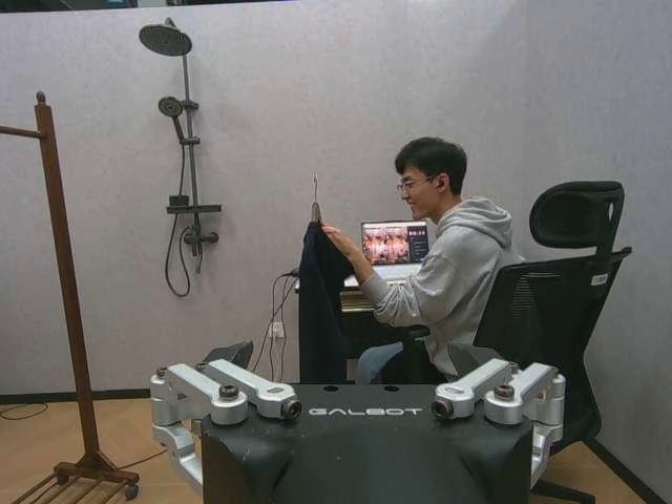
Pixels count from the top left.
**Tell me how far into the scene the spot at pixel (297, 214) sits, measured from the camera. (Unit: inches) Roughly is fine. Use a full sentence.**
In this image, the depth of the spot at pixel (297, 214) is roughly 91 inches.

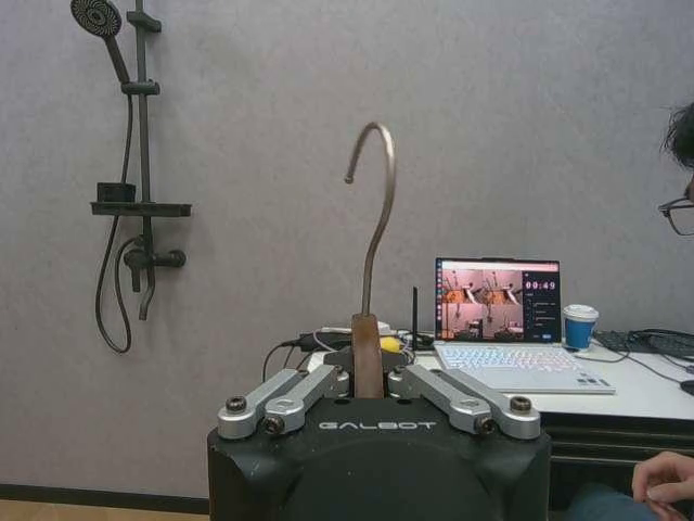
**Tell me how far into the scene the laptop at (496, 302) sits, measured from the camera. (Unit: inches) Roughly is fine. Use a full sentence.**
In this image, the depth of the laptop at (496, 302) is roughly 46 inches.

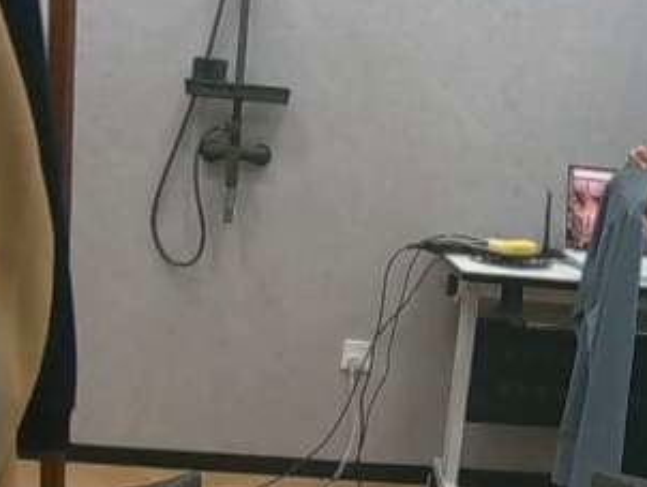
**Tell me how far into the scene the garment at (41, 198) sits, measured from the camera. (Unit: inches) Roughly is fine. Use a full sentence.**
In this image, the depth of the garment at (41, 198) is roughly 39 inches.

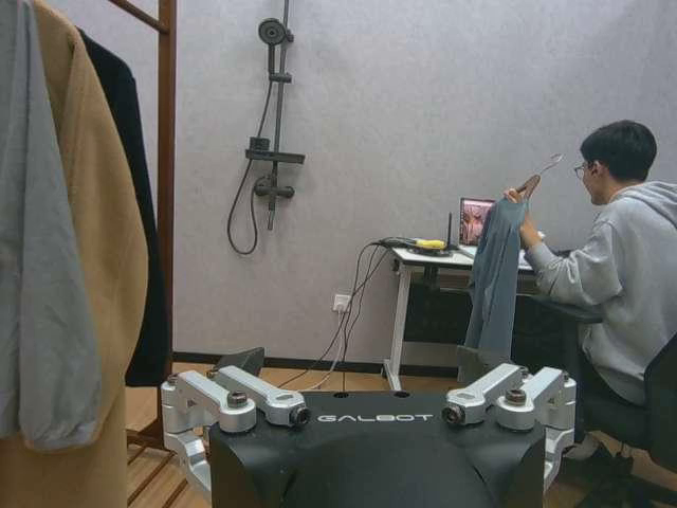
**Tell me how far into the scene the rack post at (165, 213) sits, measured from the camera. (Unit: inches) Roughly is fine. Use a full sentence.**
In this image, the depth of the rack post at (165, 213) is roughly 50 inches.

